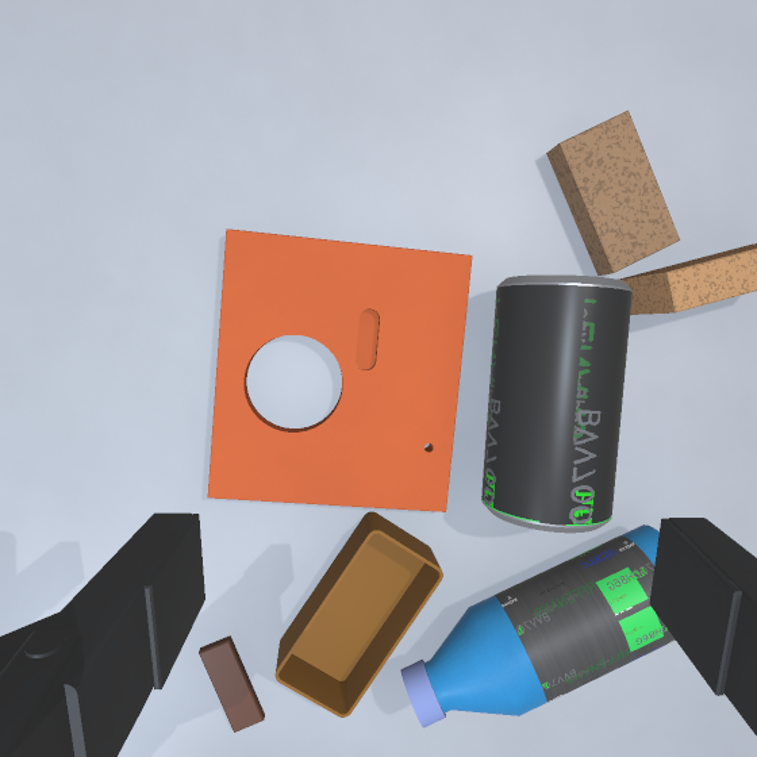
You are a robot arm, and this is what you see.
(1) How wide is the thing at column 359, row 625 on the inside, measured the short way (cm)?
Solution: 4.3
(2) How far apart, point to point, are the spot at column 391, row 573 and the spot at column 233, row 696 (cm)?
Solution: 11.2
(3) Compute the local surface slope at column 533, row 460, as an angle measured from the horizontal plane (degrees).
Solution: 35
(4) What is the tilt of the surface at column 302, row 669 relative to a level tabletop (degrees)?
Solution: 90
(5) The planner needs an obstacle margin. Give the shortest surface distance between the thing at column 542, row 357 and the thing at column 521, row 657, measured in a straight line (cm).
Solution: 2.3
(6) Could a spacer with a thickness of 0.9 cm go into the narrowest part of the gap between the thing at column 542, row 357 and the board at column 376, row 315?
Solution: Yes.
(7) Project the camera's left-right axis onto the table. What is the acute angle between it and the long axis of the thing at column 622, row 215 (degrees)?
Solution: 64
